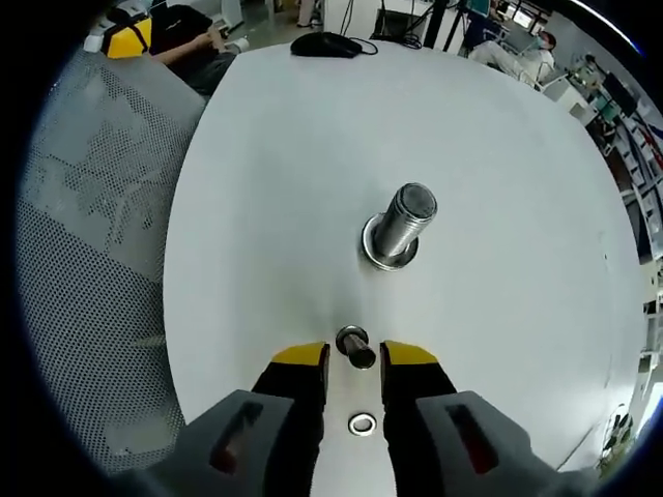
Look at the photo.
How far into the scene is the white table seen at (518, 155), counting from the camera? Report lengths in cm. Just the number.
19.7
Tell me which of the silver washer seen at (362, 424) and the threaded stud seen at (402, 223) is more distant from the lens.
silver washer
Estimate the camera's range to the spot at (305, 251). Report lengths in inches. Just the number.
5.8
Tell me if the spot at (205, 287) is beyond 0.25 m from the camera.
No
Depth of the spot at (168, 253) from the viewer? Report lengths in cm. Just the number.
14.2
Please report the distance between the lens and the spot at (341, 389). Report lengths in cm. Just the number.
12.1
